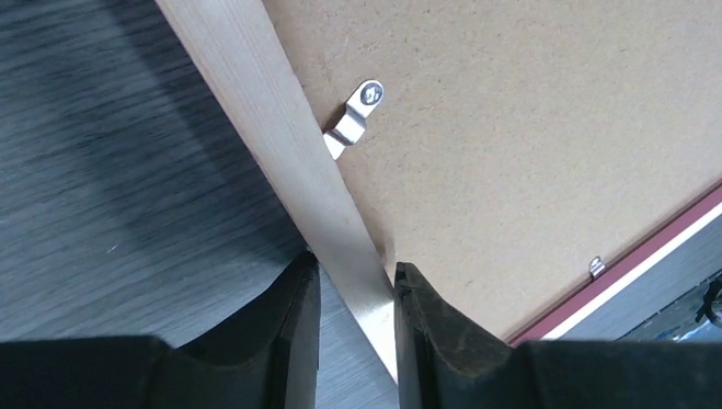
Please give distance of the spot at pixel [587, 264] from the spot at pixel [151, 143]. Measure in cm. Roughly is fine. Approximately 22 centimeters.
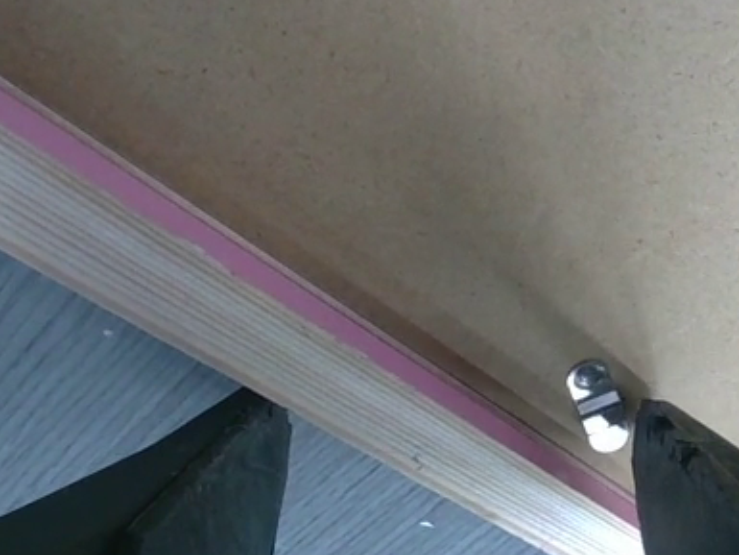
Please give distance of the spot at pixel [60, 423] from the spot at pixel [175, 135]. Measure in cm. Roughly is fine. Approximately 6 centimeters.
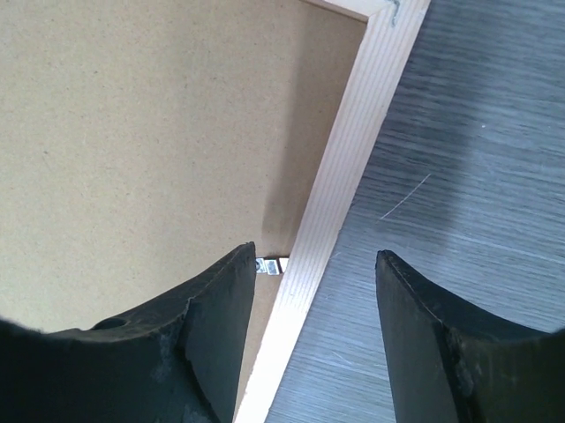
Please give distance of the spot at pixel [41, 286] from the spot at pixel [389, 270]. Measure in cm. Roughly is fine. Approximately 21 centimeters.
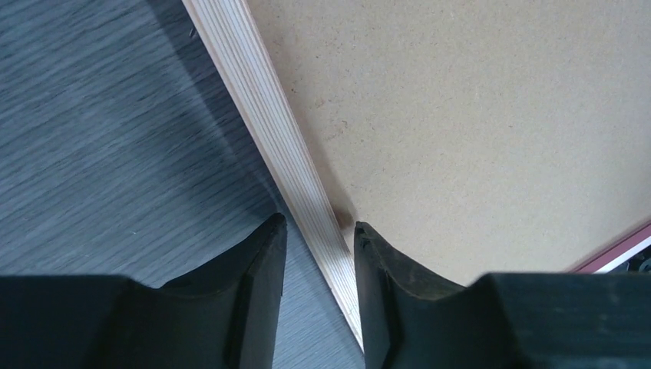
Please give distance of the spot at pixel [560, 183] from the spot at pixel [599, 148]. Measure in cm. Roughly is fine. Approximately 3 centimeters.
